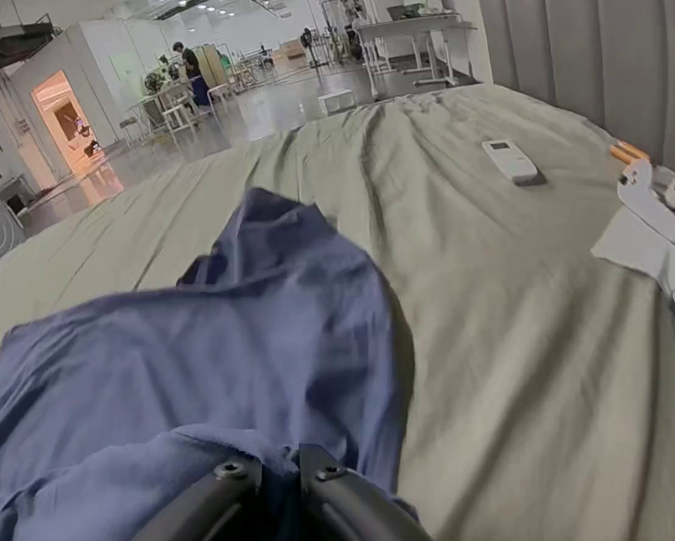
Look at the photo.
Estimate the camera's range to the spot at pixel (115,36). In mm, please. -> 5403 mm or so.
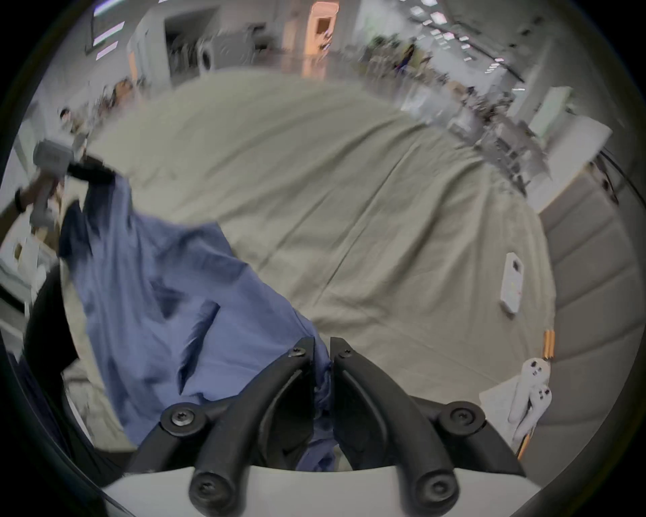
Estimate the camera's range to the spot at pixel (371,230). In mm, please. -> 255 mm or so.
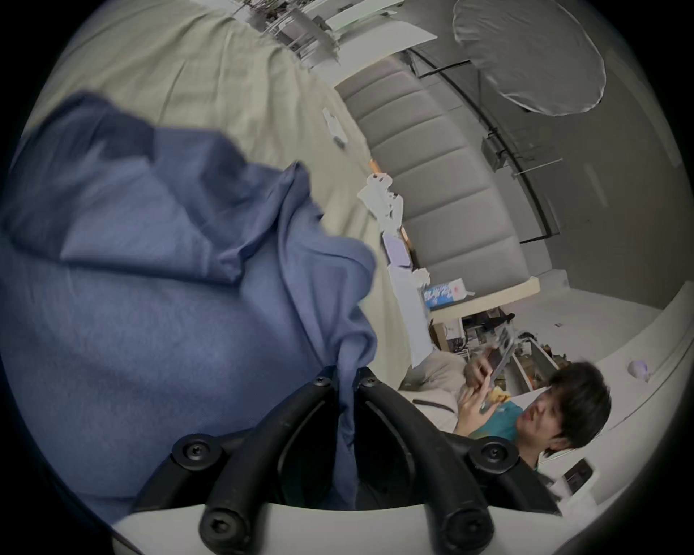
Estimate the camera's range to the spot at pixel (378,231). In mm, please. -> 399 mm or so.
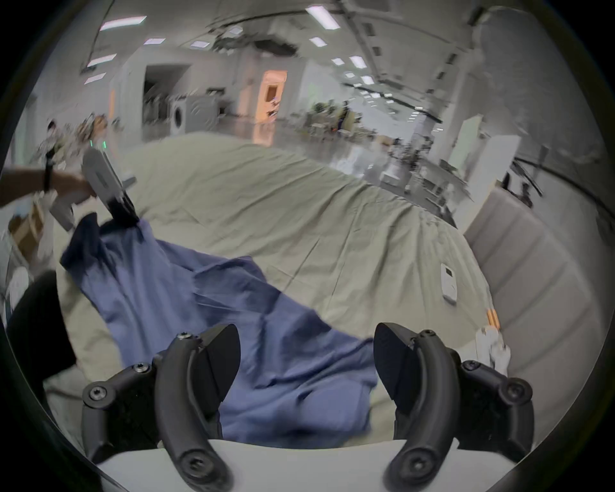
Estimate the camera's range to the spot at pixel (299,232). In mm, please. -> 415 mm or so.
